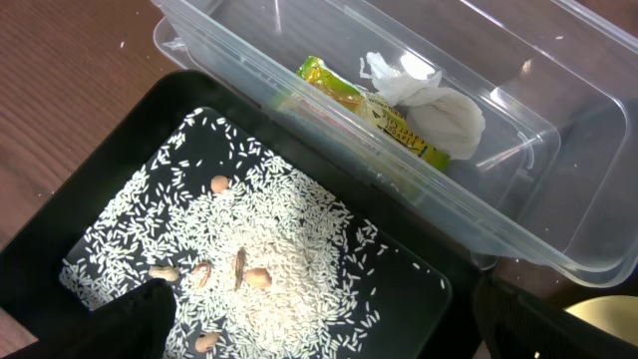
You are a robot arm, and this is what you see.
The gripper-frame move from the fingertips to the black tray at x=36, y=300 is 7.3 inches to the left, 3.5 inches down and 3.2 inches forward.
